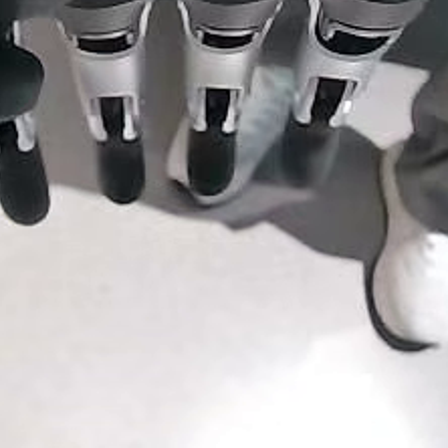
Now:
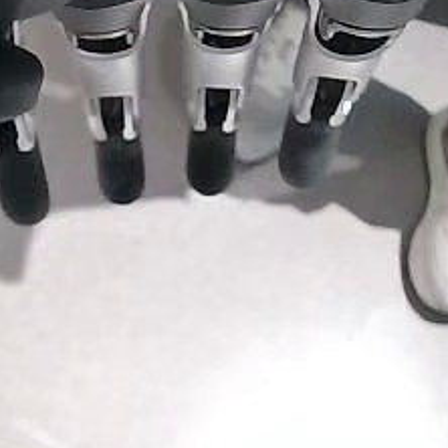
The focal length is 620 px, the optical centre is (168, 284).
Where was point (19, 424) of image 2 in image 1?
out of view
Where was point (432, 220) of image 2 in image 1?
[392, 252]
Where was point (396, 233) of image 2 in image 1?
[359, 266]
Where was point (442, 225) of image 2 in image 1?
[402, 256]
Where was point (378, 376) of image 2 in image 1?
[352, 409]
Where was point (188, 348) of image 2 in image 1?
[162, 393]
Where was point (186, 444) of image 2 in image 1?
out of view
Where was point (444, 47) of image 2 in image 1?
[392, 85]
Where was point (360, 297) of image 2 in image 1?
[328, 331]
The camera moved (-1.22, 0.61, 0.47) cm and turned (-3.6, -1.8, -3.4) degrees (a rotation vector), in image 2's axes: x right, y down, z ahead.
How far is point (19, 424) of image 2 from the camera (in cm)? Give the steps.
Match in image 1: out of view, so can't triangulate
Estimated depth ≈ 60.8 cm
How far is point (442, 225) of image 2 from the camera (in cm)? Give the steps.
Match in image 1: (402, 256)
Lens distortion: small
With the camera's turn undone = (402, 256) rotated by (3.6, 1.8, 3.4) degrees = (428, 231)
Shift in x = 428 - 442 = -14 px
Pixels from centre = 428 - 168 = 260 px
Depth = (focal length × move right - pixels from centre × move ahead) / shift = (620 × (-1.22) - 260 × 0.47) / (-14) = (-756.4 - 122.2) / (-14) = -878.6 / (-14) = 62.8 cm
